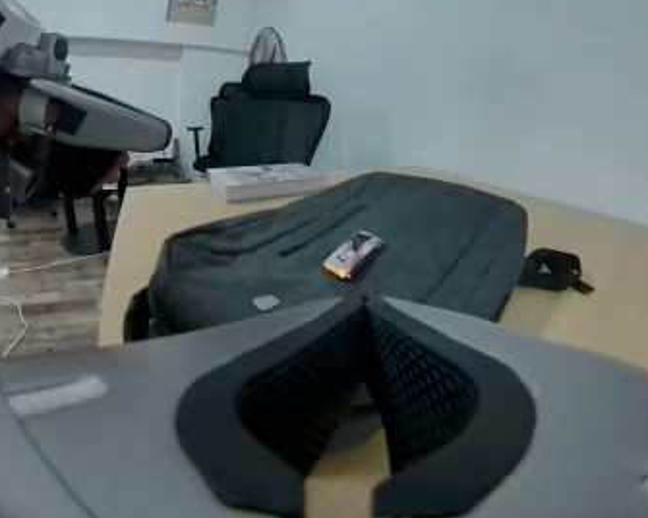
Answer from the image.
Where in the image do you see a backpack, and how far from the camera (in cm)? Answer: <349, 246>, 35cm
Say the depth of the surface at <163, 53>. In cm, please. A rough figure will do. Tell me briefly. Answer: Approximately 204cm.
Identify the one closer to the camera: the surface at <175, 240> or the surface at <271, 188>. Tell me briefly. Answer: Going with the surface at <175, 240>.
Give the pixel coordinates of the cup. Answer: I can't spot any cup.
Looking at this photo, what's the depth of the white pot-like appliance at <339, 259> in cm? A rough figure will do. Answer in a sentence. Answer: I can't answer that: there isn't a white pot-like appliance in the photo.
